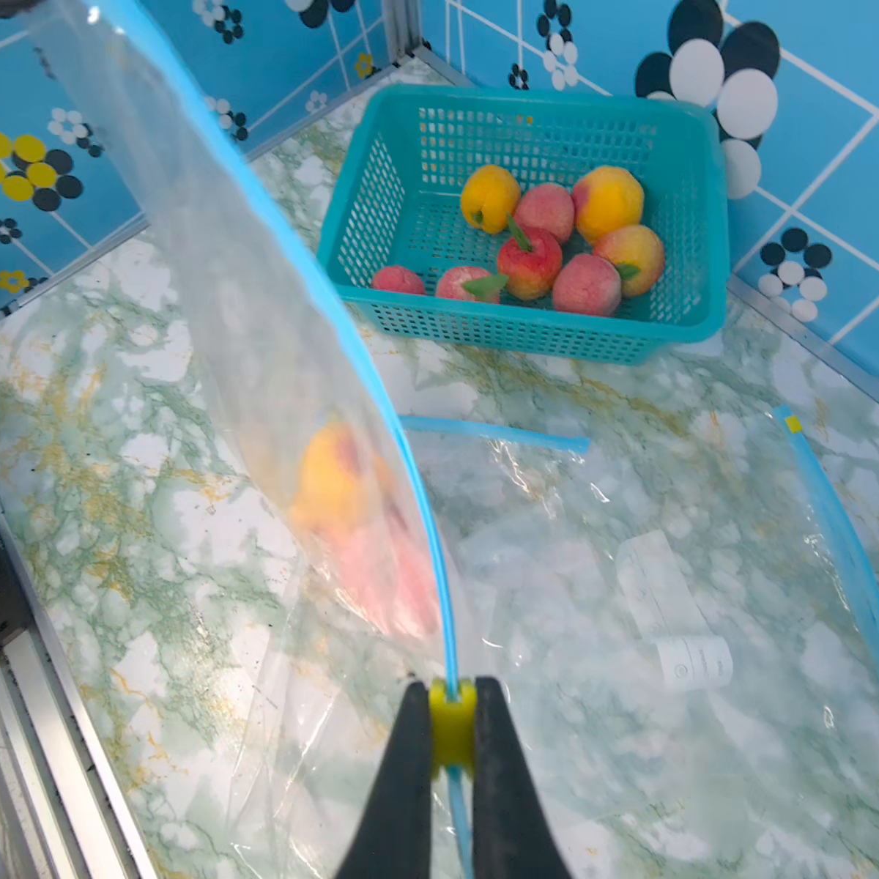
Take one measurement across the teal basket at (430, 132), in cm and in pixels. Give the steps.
Real size ≈ 35.2 cm
Edge pixels: (332, 202), (727, 240)
Size in the image = √((727 - 332)² + (240 - 202)²) = 397 px
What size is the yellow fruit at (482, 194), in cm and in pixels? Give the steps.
Real size ≈ 5.9 cm
Edge pixels: (464, 187), (514, 208)
Size in the image = √((514 - 464)² + (208 - 187)²) = 54 px
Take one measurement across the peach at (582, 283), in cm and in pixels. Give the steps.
Real size ≈ 5.8 cm
Edge pixels: (555, 280), (620, 288)
Size in the image = √((620 - 555)² + (288 - 280)²) = 65 px
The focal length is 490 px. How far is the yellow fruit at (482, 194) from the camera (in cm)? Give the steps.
Distance from the camera = focal length · real size / size in the image = 490 · 5.9 / 54 = 53.5 cm
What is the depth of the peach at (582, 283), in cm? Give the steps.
Distance from the camera = focal length · real size / size in the image = 490 · 5.8 / 65 = 43.7 cm
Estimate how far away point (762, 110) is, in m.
0.42
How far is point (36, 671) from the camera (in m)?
0.41
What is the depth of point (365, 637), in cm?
40.8
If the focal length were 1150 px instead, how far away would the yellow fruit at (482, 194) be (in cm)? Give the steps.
Distance from the camera = focal length · real size / size in the image = 1150 · 5.9 / 54 = 125.6 cm
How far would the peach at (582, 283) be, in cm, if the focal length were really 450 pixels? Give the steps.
Distance from the camera = focal length · real size / size in the image = 450 · 5.8 / 65 = 40.2 cm
